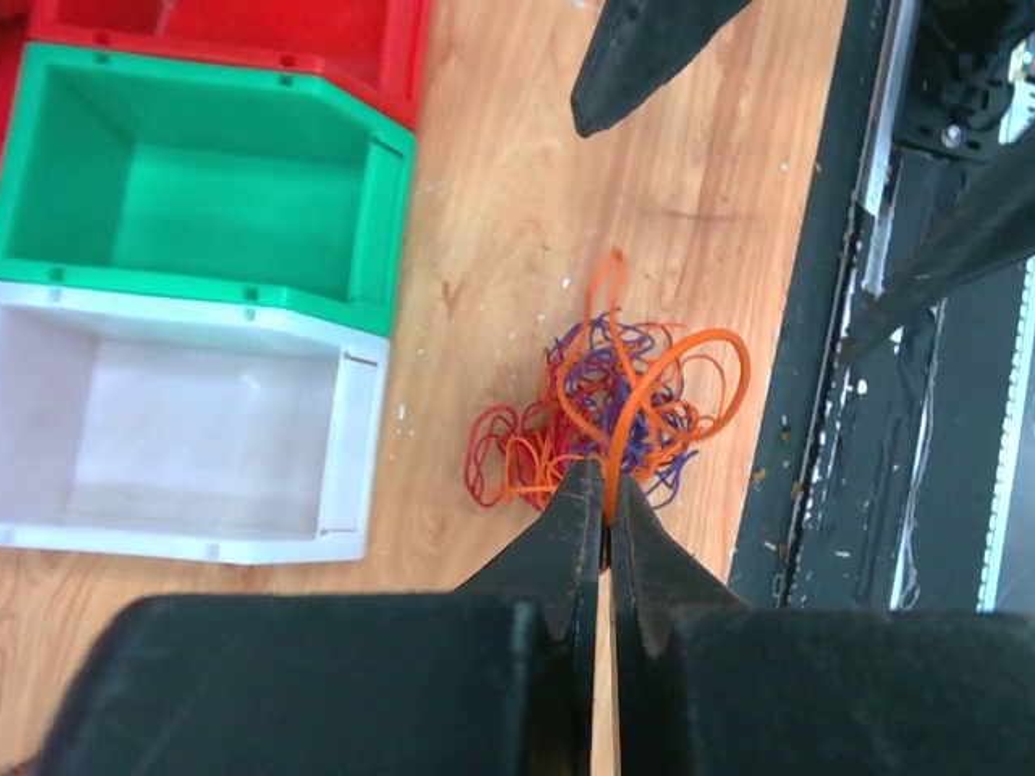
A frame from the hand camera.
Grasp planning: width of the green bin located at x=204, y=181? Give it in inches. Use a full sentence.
The width across the green bin located at x=204, y=181 works out to 4.7 inches.
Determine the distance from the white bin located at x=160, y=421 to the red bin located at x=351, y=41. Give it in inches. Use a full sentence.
The white bin located at x=160, y=421 and the red bin located at x=351, y=41 sit about 10.1 inches from each other.
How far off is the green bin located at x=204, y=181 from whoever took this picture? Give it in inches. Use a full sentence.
From the viewpoint of this photo, the green bin located at x=204, y=181 is 16.2 inches away.
